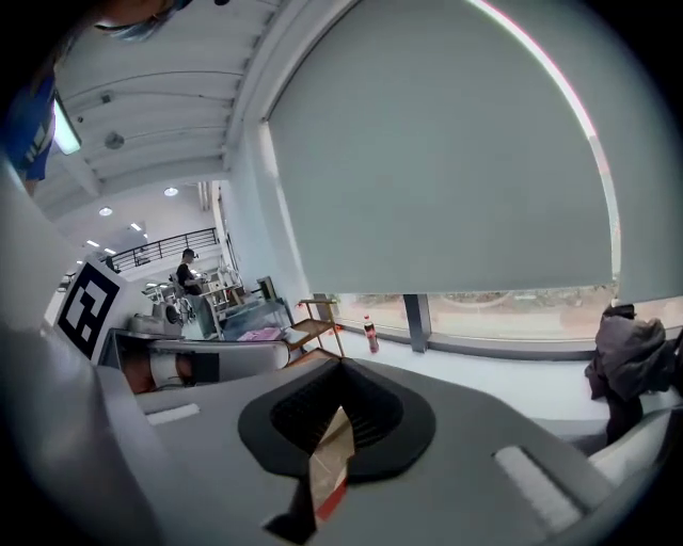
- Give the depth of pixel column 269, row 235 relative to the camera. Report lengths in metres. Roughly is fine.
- Its depth is about 1.25m.
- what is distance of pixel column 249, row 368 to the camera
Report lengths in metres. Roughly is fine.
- It's 0.10m away.
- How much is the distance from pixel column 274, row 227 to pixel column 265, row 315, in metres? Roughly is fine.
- Somewhere around 0.72m.
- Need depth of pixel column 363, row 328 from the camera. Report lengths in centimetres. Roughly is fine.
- It's roughly 115cm from the lens.
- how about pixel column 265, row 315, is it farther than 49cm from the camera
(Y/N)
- Y
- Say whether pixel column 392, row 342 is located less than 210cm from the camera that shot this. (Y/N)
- Y
